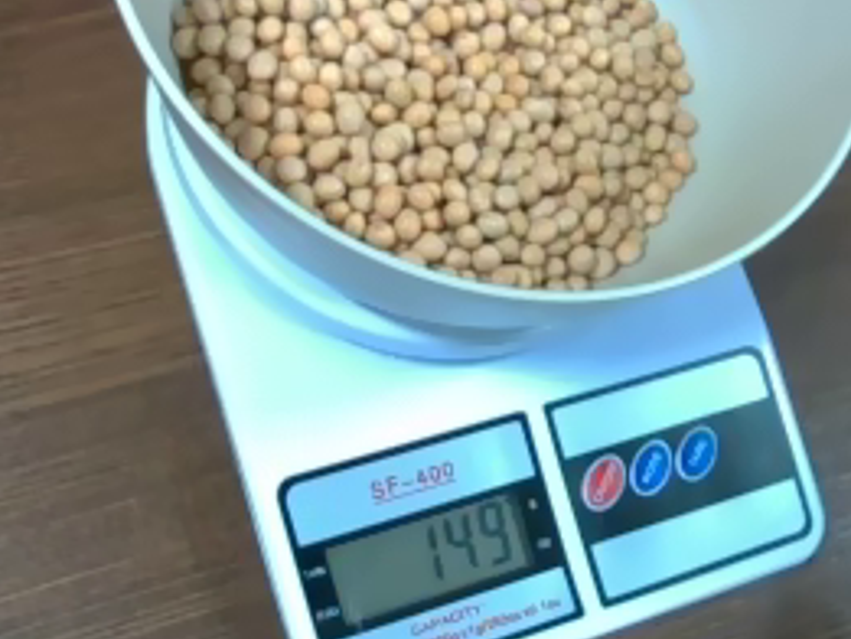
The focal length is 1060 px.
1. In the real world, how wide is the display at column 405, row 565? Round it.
about 2cm
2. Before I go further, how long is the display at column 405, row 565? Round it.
about 5cm
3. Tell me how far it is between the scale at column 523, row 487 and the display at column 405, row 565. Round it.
about 4cm
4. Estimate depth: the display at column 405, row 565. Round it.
about 26cm
